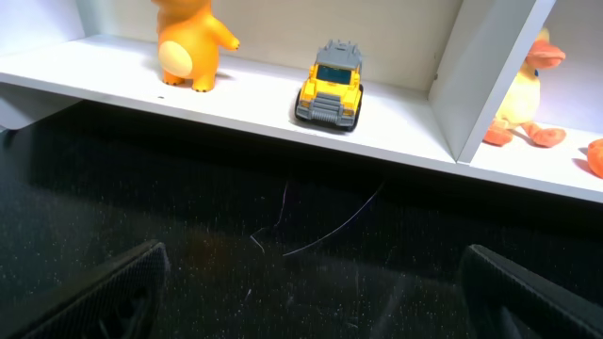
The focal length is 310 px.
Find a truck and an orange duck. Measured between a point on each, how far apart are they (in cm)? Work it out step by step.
Truck: pixel (332, 85), depth ~ 28.4 cm
Orange duck: pixel (189, 42), depth ~ 30.8 cm
Offset in the image plane ~ 15.0 cm
Depth offset = 30.8 - 28.4 = 2.4 cm
Distance = sqrt(offset in the image plane**2 + depth offset**2) = sqrt(15.0**2 + 2.4**2) = 15.2 cm
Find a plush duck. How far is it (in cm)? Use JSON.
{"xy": [528, 89], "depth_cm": 32.2}
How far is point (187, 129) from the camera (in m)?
0.464
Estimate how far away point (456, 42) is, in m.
0.351
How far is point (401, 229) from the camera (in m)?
0.341
